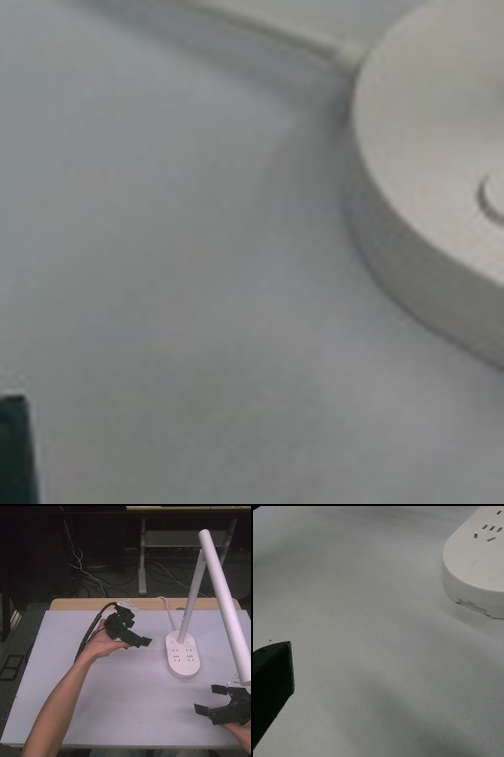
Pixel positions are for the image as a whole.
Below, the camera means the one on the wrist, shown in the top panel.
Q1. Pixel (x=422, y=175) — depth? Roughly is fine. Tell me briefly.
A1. Close to 24 cm.

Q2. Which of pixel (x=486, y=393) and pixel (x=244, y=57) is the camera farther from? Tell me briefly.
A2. Pixel (x=244, y=57) is further away.

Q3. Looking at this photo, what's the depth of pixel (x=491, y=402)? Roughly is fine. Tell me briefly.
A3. Looks like 24 cm.

